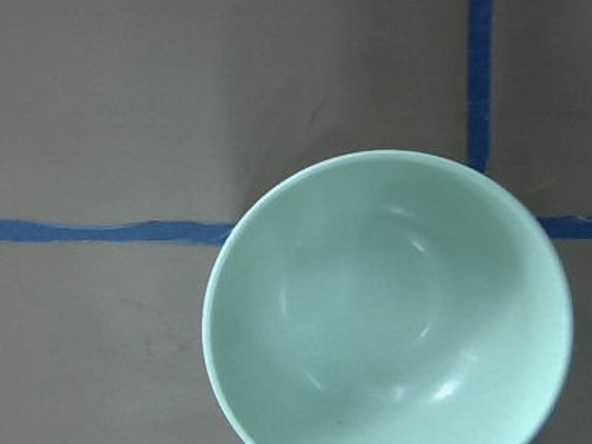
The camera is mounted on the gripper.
Operator: Tell me the distance from the viewpoint to the spot at (432,31).
Robot: The range from the camera to the spot at (432,31) is 295 mm.
Operator: how far away is the spot at (272,124) from the camera in this shot
Robot: The spot at (272,124) sits 303 mm from the camera.
Operator: What is the Euclidean distance between the spot at (207,65) and the spot at (447,336)?
Robot: Straight-line distance, the spot at (207,65) to the spot at (447,336): 154 mm.
Operator: Work out how far the spot at (327,31) is from the camera's viewpoint.
Robot: The distance between the lens and the spot at (327,31) is 296 mm.
